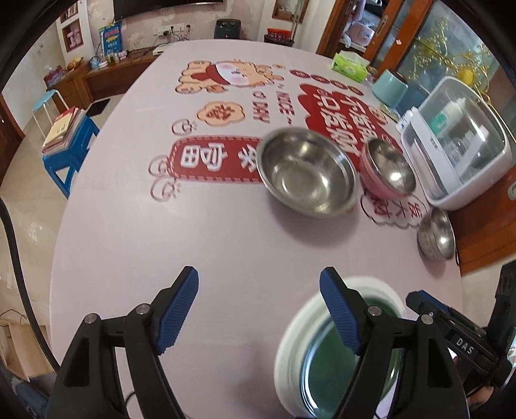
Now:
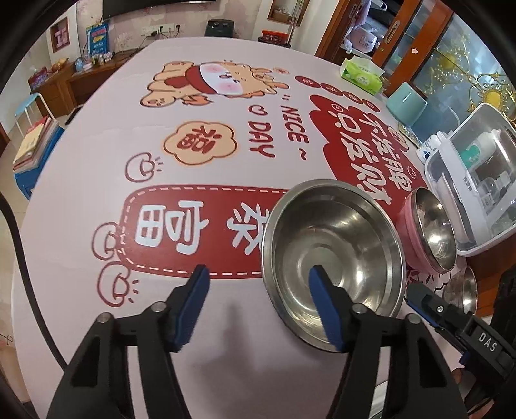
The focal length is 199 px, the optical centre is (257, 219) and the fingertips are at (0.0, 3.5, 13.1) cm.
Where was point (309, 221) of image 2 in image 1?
[289, 153]
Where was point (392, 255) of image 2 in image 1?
[349, 176]
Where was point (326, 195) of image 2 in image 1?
[298, 137]
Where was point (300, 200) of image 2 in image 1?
[279, 140]
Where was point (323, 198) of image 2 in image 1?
[295, 139]
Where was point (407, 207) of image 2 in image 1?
[363, 150]
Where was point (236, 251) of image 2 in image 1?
[244, 169]
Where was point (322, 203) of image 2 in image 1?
[296, 143]
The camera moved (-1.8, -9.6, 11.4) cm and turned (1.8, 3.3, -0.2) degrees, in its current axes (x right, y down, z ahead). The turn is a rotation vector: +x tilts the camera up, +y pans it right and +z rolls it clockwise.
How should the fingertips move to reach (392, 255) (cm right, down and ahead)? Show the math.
Same point in image 1: (349, 176)
Lens distortion: too large to triangulate
Estimated depth ≈ 16.7 cm
Right of the camera ≈ 13.9 cm
Down from the camera ≈ 3.8 cm
Offset = (right, down, depth) - fingertips = (13.9, 3.8, 16.7) - (0.0, 3.5, 13.1) = (13.9, 0.3, 3.6) cm
Would closing now pinch that exact spot? no
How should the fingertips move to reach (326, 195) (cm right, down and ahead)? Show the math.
Same point in image 1: (298, 137)
Lens distortion: too large to triangulate
Estimated depth ≈ 17.6 cm
Right of the camera ≈ 6.5 cm
Down from the camera ≈ -2.2 cm
Offset = (right, down, depth) - fingertips = (6.5, -2.2, 17.6) - (0.0, 3.5, 13.1) = (6.5, -5.7, 4.5) cm
Would closing now pinch that exact spot? no
